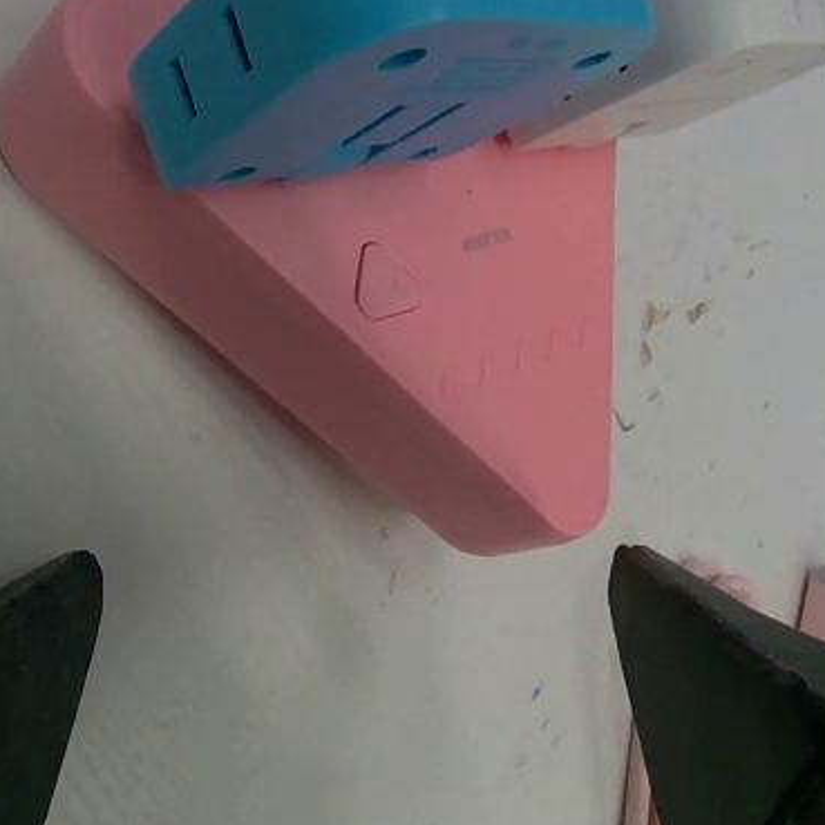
To reach the horizontal middle of the picture, the white plug located at (700, 45) must slide left.
The photo shows the white plug located at (700, 45), relative to the pink triangular socket located at (414, 332), on the right.
The horizontal direction the white plug located at (700, 45) must move in the image to reach the blue adapter located at (392, 23) is left.
